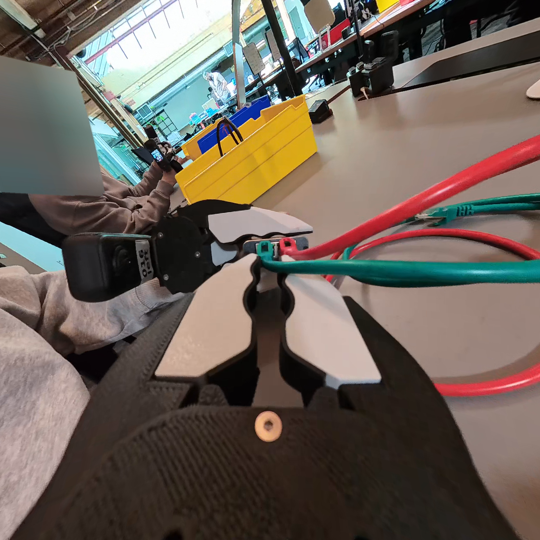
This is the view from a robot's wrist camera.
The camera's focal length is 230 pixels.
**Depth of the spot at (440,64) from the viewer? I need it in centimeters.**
46.7 centimeters

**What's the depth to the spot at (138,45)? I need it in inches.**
191.6 inches

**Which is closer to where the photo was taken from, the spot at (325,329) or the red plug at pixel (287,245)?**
the spot at (325,329)

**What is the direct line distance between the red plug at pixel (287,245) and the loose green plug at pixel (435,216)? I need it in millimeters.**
144 millimeters

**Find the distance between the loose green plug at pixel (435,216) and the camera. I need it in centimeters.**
20.3 centimeters

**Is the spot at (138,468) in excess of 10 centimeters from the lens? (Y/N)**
N

